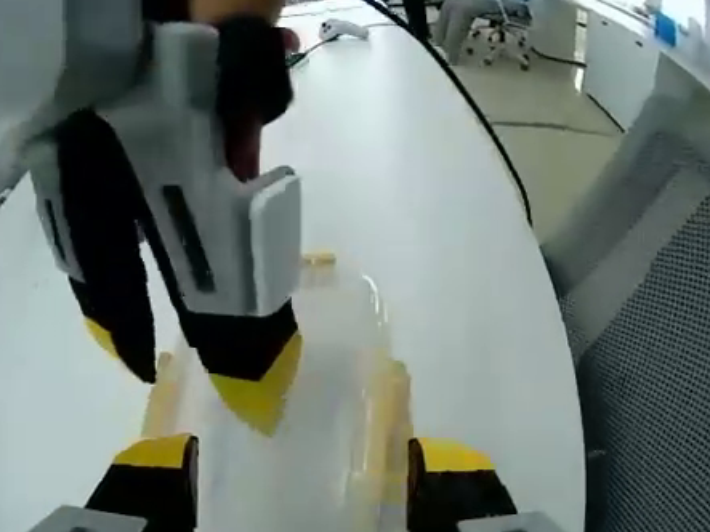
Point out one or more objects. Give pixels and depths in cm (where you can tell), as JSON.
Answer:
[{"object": "white table", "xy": [439, 207], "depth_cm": 30.2}, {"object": "mesh chair", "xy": [696, 351]}]

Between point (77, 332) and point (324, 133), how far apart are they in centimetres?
37.4

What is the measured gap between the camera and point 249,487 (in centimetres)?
17.3

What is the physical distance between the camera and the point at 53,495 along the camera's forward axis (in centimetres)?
15.3

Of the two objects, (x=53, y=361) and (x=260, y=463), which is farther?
(x=53, y=361)

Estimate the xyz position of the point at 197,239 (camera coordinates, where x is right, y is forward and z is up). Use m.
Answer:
(-0.033, 0.067, 0.006)

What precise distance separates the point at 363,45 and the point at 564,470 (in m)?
0.80

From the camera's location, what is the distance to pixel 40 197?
0.08m

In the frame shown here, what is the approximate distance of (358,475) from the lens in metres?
0.17

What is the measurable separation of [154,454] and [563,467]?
0.728 feet

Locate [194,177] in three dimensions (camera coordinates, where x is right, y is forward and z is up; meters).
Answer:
(-0.030, 0.058, 0.017)

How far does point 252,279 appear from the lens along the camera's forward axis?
0.07m

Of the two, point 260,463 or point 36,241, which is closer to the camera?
point 260,463

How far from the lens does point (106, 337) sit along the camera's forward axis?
109 mm

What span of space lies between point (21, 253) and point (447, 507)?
0.70 meters

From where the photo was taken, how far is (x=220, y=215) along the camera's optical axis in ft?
0.20

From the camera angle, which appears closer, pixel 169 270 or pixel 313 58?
pixel 169 270

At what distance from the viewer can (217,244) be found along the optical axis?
0.216 ft
